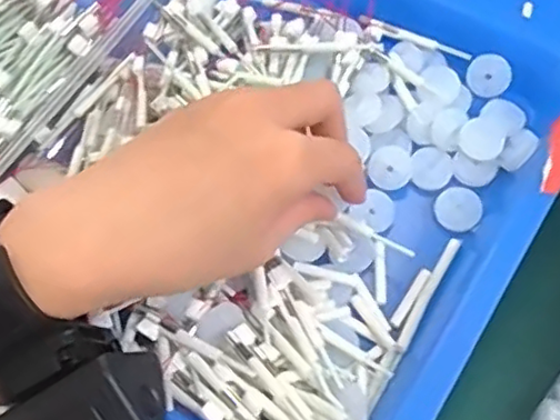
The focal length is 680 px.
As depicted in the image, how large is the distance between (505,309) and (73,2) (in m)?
0.26

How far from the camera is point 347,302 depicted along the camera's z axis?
30.3cm

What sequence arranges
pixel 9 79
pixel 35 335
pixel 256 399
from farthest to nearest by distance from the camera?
pixel 9 79, pixel 256 399, pixel 35 335

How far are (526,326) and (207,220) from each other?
174mm

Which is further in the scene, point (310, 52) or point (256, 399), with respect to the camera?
point (310, 52)

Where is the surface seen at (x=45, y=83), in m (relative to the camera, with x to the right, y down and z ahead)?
(-0.113, -0.060, 0.321)

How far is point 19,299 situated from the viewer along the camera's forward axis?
0.737 feet

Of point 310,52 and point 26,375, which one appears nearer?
point 26,375

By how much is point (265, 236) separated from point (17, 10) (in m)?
0.18

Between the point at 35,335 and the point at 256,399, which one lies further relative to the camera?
the point at 256,399

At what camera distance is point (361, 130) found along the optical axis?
33.8 cm

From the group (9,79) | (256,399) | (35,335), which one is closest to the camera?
(35,335)

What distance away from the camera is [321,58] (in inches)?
13.67

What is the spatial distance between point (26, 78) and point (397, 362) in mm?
215

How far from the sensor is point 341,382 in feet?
0.93

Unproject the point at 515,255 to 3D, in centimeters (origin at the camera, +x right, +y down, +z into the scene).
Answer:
(9.9, 1.9, 29.3)

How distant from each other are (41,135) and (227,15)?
0.383 feet

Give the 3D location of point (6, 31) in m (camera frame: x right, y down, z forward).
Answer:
(-0.135, -0.088, 0.329)

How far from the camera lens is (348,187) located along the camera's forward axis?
0.29m

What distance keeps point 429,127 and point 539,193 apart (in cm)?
6.3

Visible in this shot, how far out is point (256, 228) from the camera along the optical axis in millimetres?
246

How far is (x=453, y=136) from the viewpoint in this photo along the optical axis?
33.7 centimetres

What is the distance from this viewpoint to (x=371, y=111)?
13.23 inches
